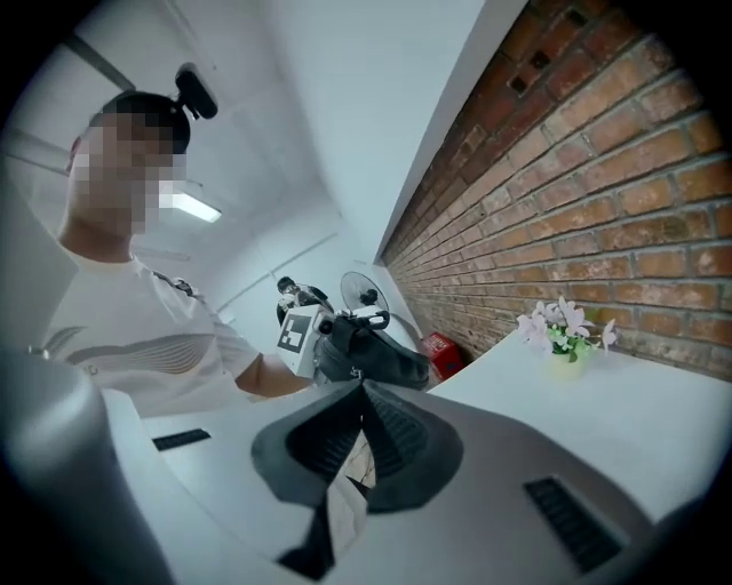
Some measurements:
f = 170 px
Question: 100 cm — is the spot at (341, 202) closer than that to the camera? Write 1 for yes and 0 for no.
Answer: 0

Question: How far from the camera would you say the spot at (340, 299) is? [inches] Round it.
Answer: 102 in

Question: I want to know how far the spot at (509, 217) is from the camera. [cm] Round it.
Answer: 38 cm

